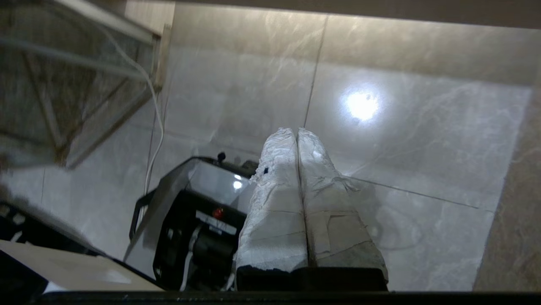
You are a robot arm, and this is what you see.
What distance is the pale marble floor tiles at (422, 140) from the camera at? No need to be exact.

31 inches

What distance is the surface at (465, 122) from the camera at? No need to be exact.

30 inches

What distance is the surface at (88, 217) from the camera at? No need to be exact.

47 inches

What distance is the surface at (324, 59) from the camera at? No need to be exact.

34 inches

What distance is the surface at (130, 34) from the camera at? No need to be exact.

35 inches

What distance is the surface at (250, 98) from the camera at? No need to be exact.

37 inches

